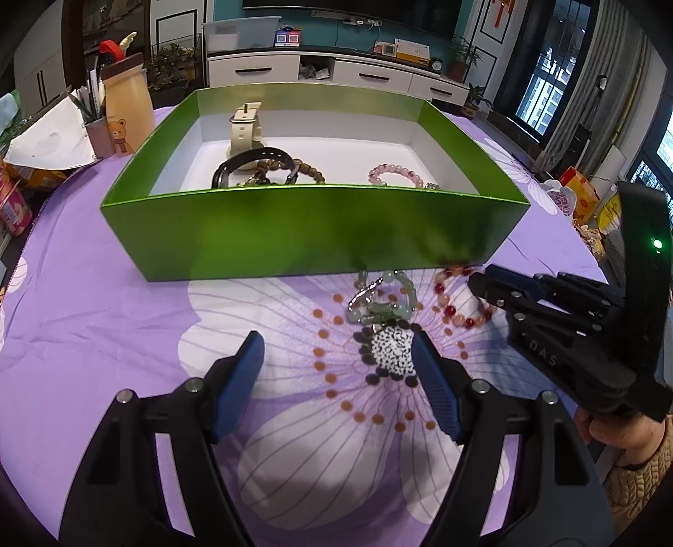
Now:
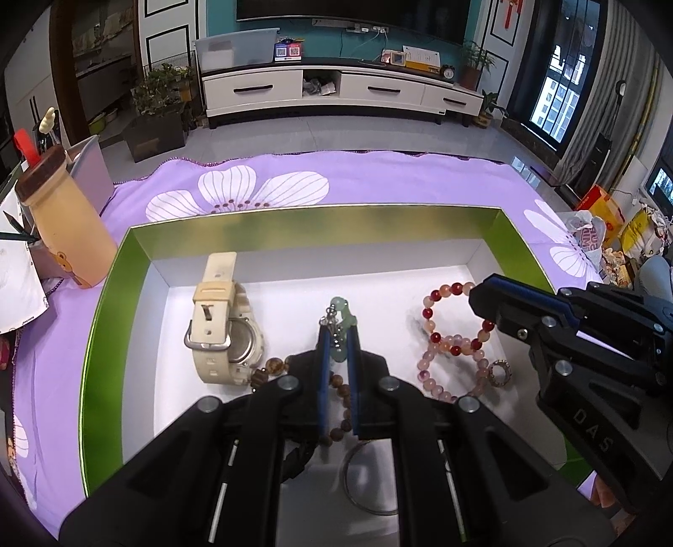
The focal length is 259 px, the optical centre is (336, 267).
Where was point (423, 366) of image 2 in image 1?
[372, 174]
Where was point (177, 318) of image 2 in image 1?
[207, 155]
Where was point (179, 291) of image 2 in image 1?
[210, 143]
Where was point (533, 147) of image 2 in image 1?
[517, 139]
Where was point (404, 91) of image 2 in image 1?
[393, 79]
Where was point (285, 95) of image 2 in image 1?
[282, 77]
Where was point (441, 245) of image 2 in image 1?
[385, 120]
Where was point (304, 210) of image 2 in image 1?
[301, 84]
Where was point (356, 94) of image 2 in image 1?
[348, 80]
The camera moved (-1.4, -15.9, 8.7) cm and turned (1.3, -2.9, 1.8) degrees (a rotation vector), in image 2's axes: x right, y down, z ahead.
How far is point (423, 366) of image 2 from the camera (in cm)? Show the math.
Match in image 1: (372, 174)
Lens distortion: too large to triangulate
Depth ≈ 16.4 cm
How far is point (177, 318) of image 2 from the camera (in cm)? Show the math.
Match in image 1: (207, 155)
Lens distortion: too large to triangulate
Depth ≈ 17.0 cm
